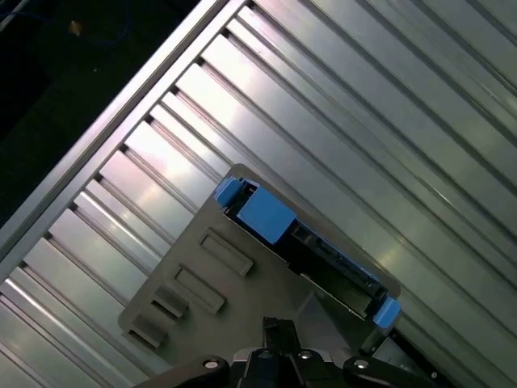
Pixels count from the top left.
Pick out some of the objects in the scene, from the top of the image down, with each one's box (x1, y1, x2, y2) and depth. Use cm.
gray plastic tray: [119, 165, 400, 363]; 31.4 cm
blue and black device: [214, 177, 401, 328]; 17.2 cm

